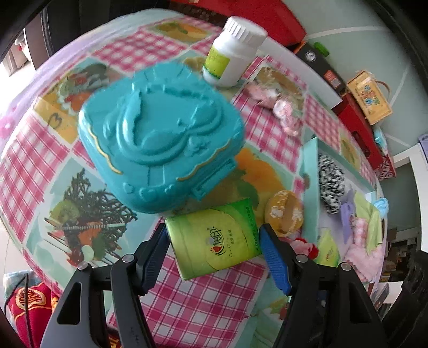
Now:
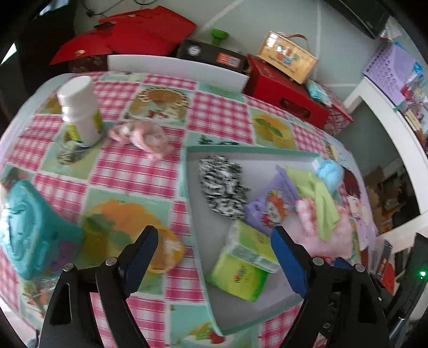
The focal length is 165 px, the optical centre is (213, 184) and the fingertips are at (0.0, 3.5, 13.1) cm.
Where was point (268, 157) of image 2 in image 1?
[349, 175]
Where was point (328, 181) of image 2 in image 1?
[380, 212]
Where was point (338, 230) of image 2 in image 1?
[373, 253]
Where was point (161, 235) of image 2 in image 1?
[293, 203]
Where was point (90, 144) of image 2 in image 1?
[222, 85]
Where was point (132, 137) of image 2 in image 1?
[276, 105]
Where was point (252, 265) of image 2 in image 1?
[337, 250]
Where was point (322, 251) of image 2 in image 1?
[364, 262]
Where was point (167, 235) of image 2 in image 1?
[296, 205]
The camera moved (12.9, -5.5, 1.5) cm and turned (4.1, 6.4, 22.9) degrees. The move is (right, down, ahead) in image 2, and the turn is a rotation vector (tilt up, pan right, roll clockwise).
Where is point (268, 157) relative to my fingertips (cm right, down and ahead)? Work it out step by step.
Match in image 1: (349, 175)
Lens distortion: too large to triangulate
Depth ~ 27.0 cm
Right of the camera ~ 9.5 cm
Down from the camera ~ -4.7 cm
Offset = (right, down, depth) - fingertips = (9.5, -4.7, 27.0) - (0.0, 3.5, 13.1) = (9.5, -8.2, 13.9) cm
Is that point where the fingertips would close? no
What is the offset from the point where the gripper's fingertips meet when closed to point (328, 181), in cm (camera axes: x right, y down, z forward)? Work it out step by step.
Match in image 1: (380, 212)
Lens distortion: too large to triangulate
Depth ~ 23.5 cm
Right of the camera ~ 20.1 cm
Down from the camera ~ -0.5 cm
Offset = (right, down, depth) - fingertips = (20.1, -0.5, 23.5) - (0.0, 3.5, 13.1) = (20.1, -4.0, 10.4) cm
Is that point where the fingertips would close? no
